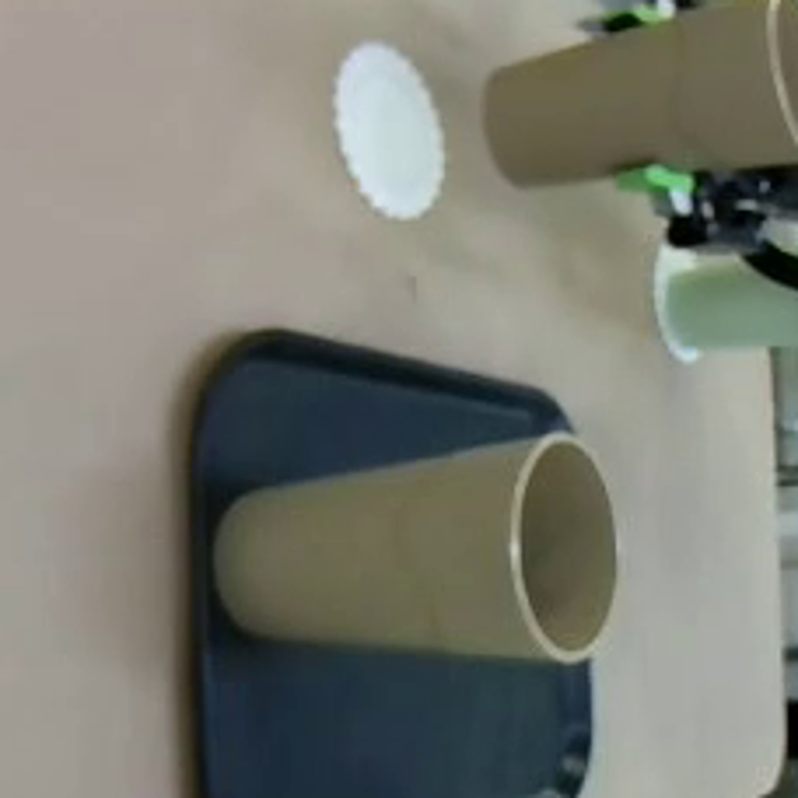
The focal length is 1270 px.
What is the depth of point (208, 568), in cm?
53.1
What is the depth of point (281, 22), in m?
0.569
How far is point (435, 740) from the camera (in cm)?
67.5
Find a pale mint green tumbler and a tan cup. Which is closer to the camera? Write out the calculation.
Pale mint green tumbler: pixel (712, 302), depth ≈ 94.0 cm
Tan cup: pixel (477, 551), depth ≈ 45.4 cm
Depths: 45.4 < 94.0
Closer: tan cup
